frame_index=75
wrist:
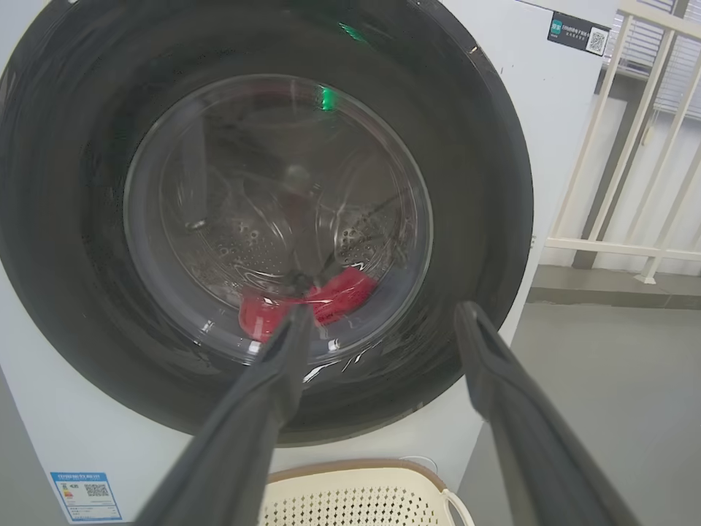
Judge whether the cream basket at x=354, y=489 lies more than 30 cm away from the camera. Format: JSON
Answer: {"answer": true}
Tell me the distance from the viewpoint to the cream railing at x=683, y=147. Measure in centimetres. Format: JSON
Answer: {"answer_cm": 131.5}
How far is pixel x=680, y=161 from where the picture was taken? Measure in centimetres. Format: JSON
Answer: {"answer_cm": 134.0}
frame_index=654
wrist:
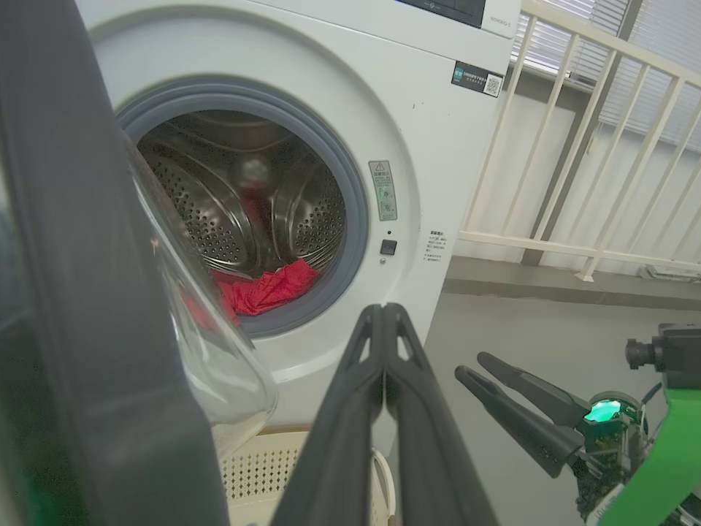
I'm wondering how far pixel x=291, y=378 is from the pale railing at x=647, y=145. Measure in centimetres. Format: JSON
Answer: {"answer_cm": 177.6}
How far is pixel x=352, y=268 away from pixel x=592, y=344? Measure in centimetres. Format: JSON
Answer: {"answer_cm": 121.6}
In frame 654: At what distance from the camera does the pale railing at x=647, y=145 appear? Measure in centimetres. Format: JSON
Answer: {"answer_cm": 141.9}
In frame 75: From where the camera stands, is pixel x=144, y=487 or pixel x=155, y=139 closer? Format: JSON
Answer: {"answer": "pixel x=155, y=139"}
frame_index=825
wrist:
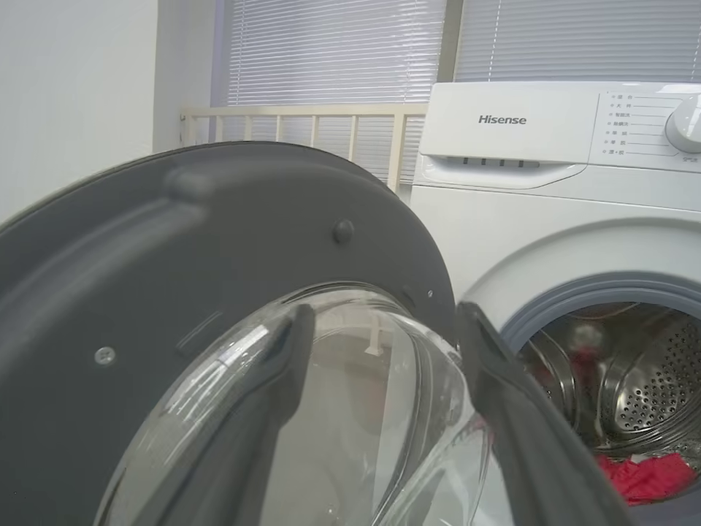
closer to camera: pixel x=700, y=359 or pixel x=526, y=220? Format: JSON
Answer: {"answer": "pixel x=526, y=220"}
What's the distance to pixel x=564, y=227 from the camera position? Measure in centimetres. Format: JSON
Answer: {"answer_cm": 37.6}
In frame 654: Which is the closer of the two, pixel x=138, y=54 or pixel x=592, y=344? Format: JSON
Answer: {"answer": "pixel x=138, y=54"}
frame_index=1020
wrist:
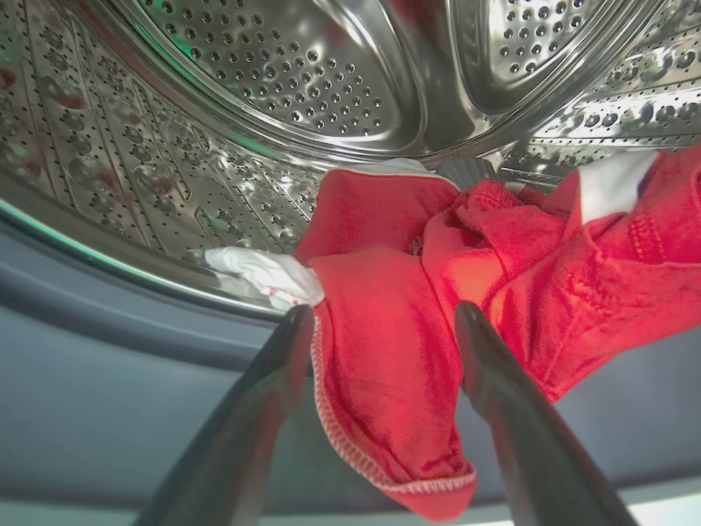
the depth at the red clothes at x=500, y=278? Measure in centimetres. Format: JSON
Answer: {"answer_cm": 11.8}
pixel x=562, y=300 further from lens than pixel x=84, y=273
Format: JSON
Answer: {"answer": false}
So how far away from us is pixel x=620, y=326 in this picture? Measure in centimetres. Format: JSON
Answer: {"answer_cm": 9.9}
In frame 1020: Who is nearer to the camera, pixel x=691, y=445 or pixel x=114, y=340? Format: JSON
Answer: {"answer": "pixel x=691, y=445"}
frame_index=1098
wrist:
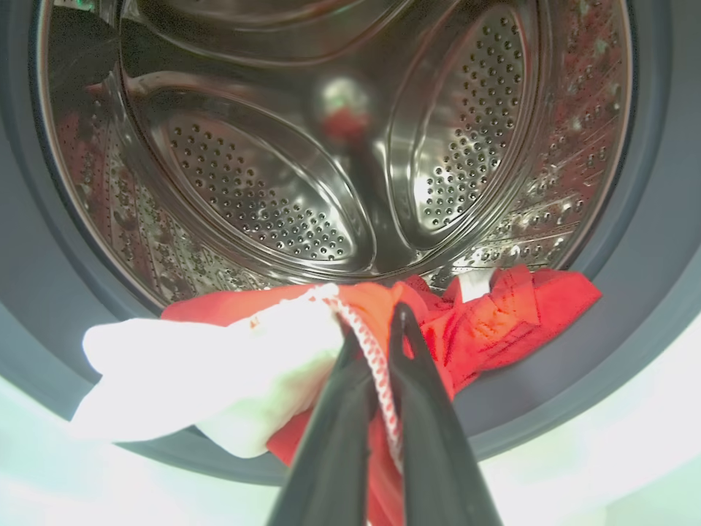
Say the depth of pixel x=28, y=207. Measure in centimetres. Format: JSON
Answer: {"answer_cm": 16.0}
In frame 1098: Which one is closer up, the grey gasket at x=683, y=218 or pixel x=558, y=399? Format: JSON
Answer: {"answer": "grey gasket at x=683, y=218"}
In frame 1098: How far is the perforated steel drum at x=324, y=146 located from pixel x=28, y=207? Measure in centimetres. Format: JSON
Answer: {"answer_cm": 33.7}
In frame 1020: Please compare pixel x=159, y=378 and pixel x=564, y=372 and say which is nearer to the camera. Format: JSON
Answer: {"answer": "pixel x=564, y=372"}
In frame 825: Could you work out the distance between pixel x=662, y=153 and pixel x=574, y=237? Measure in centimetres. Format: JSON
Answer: {"answer_cm": 11.8}
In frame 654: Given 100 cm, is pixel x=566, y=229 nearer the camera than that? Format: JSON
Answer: {"answer": false}
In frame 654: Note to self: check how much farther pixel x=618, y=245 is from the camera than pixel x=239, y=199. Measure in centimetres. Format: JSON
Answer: {"answer_cm": 86.6}
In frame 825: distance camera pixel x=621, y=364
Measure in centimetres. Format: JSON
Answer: {"answer_cm": 64.4}
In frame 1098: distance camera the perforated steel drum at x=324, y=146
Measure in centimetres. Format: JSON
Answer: {"answer_cm": 45.6}
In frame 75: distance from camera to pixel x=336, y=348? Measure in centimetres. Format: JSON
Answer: {"answer_cm": 43.1}
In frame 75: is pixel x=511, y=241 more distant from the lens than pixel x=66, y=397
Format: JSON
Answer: {"answer": false}
